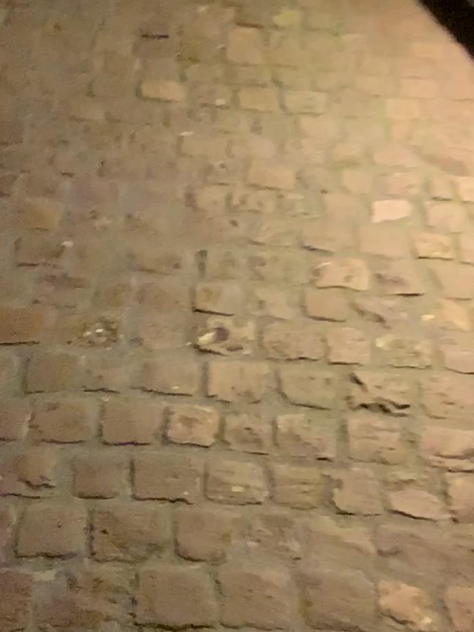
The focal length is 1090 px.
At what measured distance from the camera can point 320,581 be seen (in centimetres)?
150

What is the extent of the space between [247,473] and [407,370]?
0.39 metres

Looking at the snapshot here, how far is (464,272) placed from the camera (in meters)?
2.12

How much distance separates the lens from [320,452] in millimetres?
1692

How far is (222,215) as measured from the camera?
2183 millimetres

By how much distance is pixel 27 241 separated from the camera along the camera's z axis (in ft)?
6.75

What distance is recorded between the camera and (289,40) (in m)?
2.84

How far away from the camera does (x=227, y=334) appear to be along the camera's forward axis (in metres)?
1.90

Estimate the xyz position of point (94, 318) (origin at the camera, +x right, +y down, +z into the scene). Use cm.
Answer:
(-25, 1, 190)

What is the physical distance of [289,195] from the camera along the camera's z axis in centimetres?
226

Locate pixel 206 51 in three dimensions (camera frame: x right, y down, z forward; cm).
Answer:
(-7, -66, 275)

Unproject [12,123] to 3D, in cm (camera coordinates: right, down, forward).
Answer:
(-49, -42, 239)

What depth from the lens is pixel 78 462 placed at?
1.62 meters
